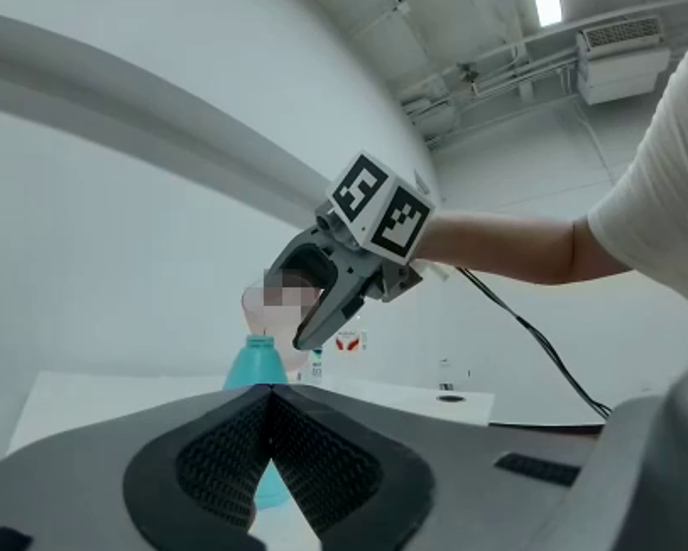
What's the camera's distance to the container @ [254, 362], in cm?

19.3cm.

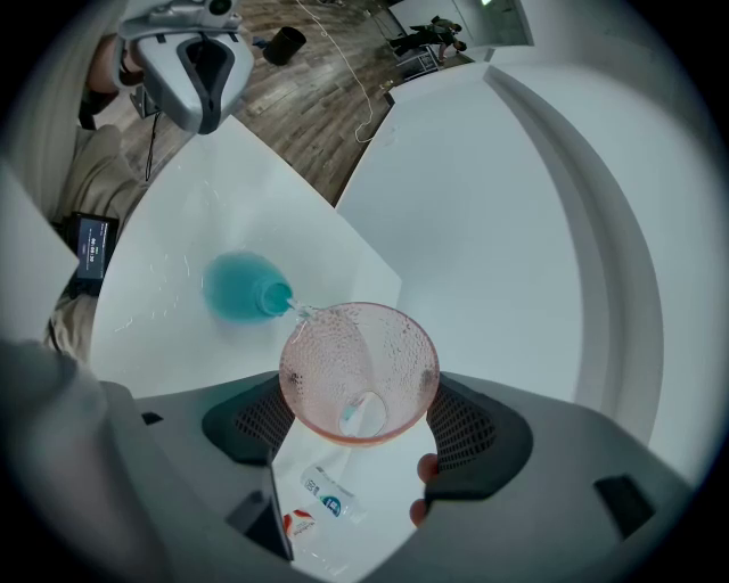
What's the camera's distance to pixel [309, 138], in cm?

102.6cm.

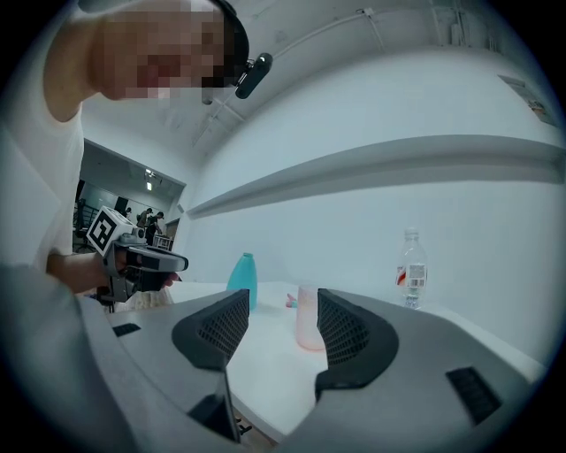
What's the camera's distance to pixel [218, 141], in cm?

272.7cm.

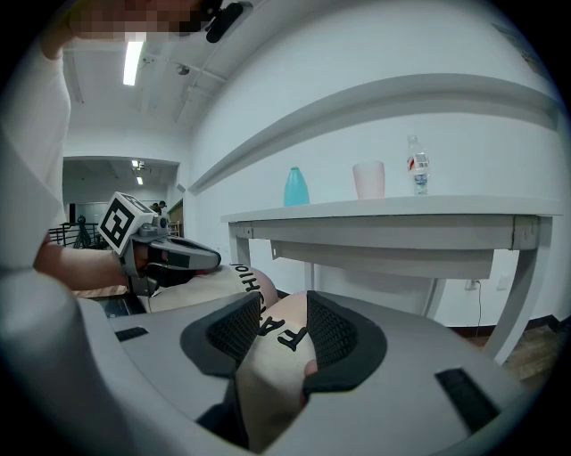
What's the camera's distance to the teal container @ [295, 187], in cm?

38.7cm.

